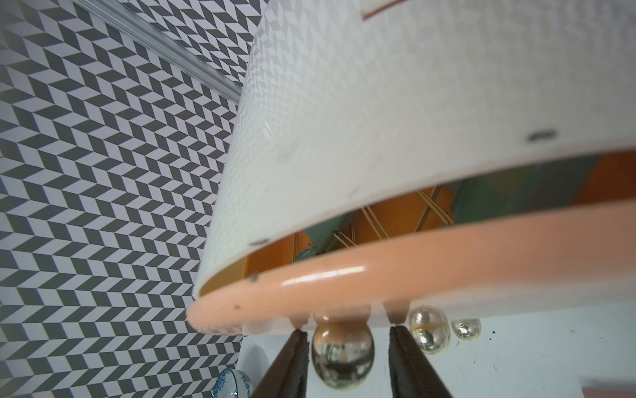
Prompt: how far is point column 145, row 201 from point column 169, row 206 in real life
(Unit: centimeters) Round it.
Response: 4 cm

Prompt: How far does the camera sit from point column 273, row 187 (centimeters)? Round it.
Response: 6 cm

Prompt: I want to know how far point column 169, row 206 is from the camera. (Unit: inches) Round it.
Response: 19 in

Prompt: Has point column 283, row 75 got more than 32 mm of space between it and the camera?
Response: yes

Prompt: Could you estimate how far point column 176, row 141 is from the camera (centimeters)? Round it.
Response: 50 cm

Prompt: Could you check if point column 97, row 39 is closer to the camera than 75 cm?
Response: yes

